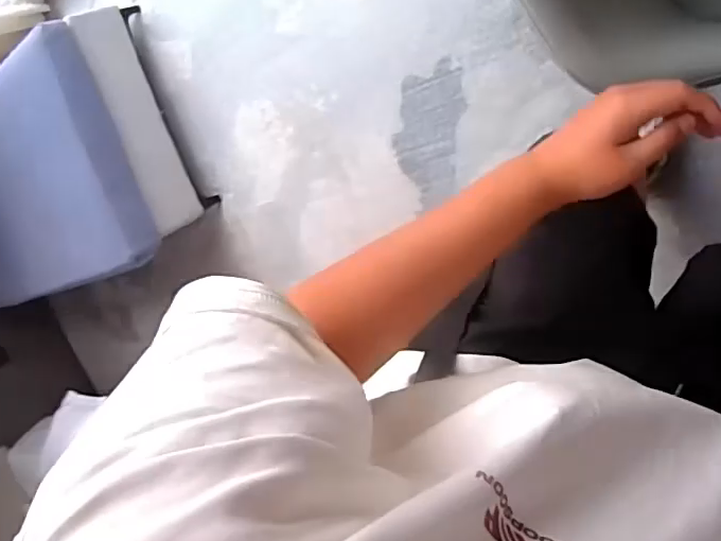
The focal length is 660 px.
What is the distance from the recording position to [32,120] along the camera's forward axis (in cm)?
170.8

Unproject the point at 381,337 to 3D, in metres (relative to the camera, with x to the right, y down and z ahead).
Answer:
(0.015, 0.048, 0.465)

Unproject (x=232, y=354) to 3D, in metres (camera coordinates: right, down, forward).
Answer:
(-0.063, 0.041, 0.315)

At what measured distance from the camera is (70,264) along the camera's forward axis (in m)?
1.92

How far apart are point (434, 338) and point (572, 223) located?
21.0 cm

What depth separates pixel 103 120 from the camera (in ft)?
5.44

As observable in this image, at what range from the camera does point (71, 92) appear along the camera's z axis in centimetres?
161.4

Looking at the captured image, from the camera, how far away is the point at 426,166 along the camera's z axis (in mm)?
1590

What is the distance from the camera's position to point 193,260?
2.20m

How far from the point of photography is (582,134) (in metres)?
0.43

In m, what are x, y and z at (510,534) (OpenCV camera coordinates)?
(0.057, 0.106, 0.239)

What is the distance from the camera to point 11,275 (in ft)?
7.09

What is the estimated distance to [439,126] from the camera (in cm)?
150.8
